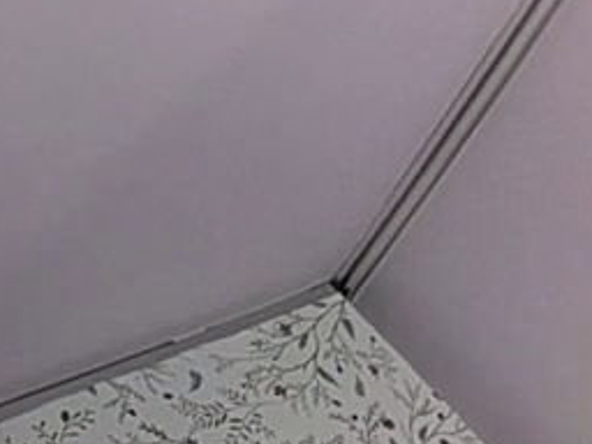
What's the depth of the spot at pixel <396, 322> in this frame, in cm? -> 97
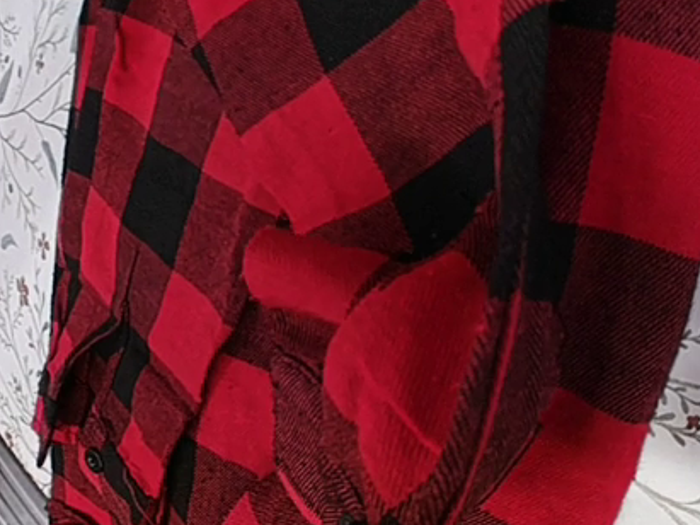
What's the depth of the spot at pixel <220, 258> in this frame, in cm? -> 18
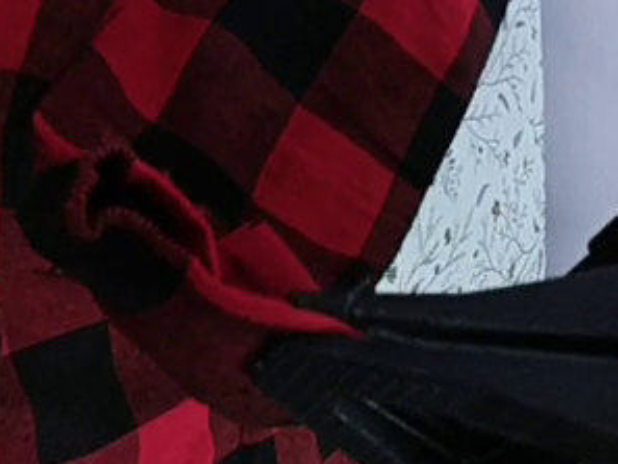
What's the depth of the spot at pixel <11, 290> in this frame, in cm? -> 20
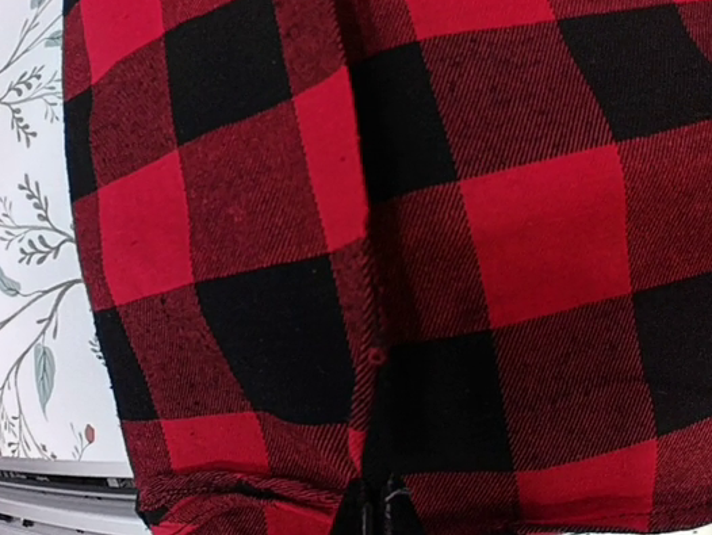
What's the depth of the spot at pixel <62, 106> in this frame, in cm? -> 14
